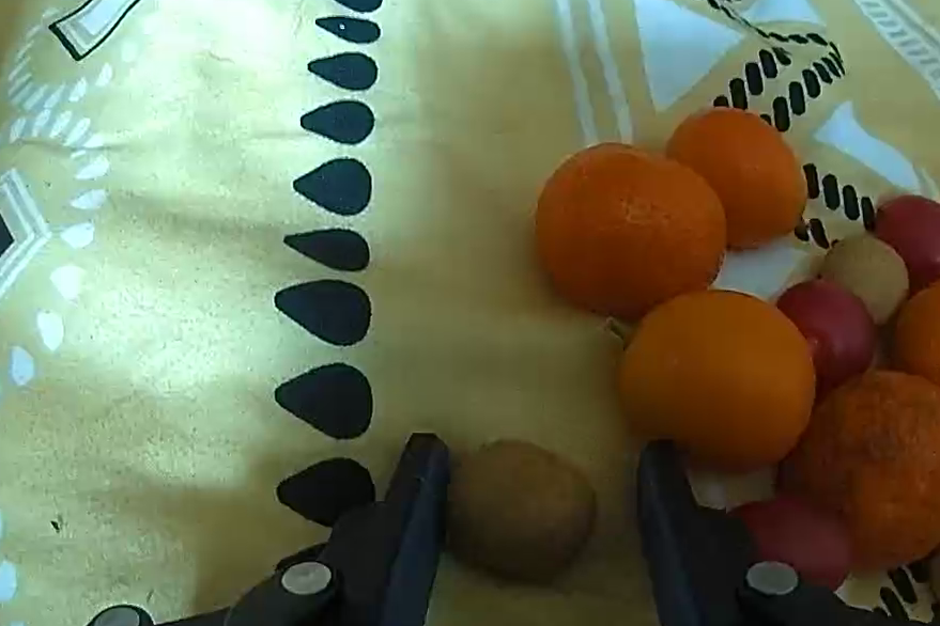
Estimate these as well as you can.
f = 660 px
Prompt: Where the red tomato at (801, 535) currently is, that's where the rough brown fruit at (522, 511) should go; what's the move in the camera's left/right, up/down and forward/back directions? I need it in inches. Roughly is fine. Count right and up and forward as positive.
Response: (2, 0, 0)

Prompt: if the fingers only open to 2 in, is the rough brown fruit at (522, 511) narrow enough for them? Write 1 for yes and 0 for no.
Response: 1

